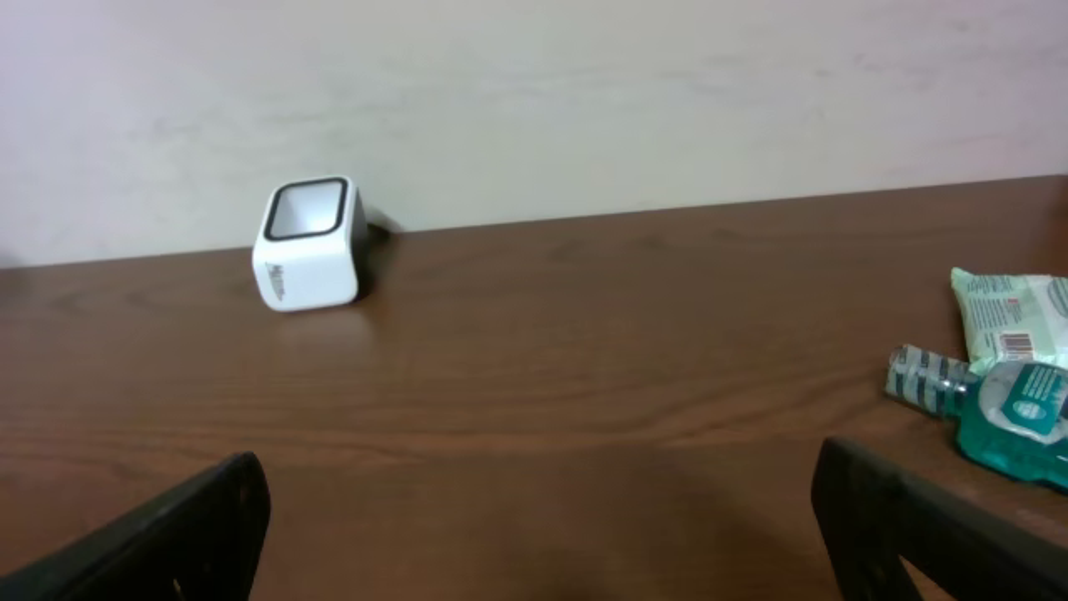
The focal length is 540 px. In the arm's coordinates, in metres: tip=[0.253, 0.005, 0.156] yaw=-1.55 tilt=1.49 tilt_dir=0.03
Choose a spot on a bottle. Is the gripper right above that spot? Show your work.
Bottle: at (1022, 419)
Where the gripper would land: below the image
Offset right in the image ≈ 0.224 m
Offset up in the image ≈ 0.133 m
Image right, in the arm's axes = (cos(yaw), sin(yaw)) = (cos(-1.55), sin(-1.55)) = (0.021, -1.000)
Image up, in the arm's axes = (-sin(yaw), cos(yaw)) = (1.000, 0.021)
Move = offset right × image right + offset up × image up = 0.224 × (0.021, -1.000) + 0.133 × (1.000, 0.021) = (0.138, -0.221) m
Goal = tip + move = (0.253, 0.005) + (0.138, -0.221) = (0.391, -0.216) m
Distance to move = √(0.138² + (-0.221)²) = 0.261 m
Lined up (within 0.02 m)? 0.261 ≥ 0.02, so no
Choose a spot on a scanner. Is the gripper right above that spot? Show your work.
Scanner: at (309, 246)
Where the gripper would land: below the image
Offset right in the image ≈ -0.199 m
Offset up in the image ≈ 0.353 m
Image right, in the arm's axes = (cos(yaw), sin(yaw)) = (cos(-1.55), sin(-1.55)) = (0.021, -1.000)
Image up, in the arm's axes = (-sin(yaw), cos(yaw)) = (1.000, 0.021)
Move = offset right × image right + offset up × image up = -0.199 × (0.021, -1.000) + 0.353 × (1.000, 0.021) = (0.349, 0.206) m
Goal = tip + move = (0.253, 0.005) + (0.349, 0.206) = (0.602, 0.211) m
Distance to move = √(0.349² + 0.206²) = 0.405 m
Lined up (within 0.02 m)? 0.405 ≥ 0.02, so no
